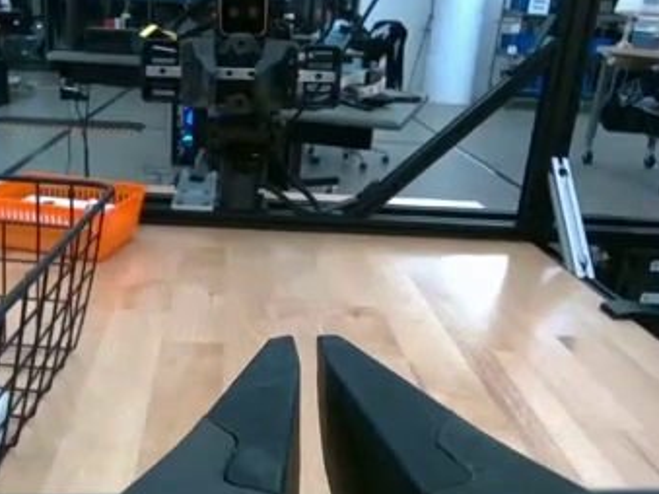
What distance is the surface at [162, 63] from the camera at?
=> 56.3 cm
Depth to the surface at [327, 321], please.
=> 52.8 cm
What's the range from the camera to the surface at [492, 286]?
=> 64.4 cm
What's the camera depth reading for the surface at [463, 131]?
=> 74.1 cm
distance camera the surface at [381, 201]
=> 76.3 cm
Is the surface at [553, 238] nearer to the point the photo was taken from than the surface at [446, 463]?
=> No
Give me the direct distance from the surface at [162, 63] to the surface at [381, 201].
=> 31.4 cm
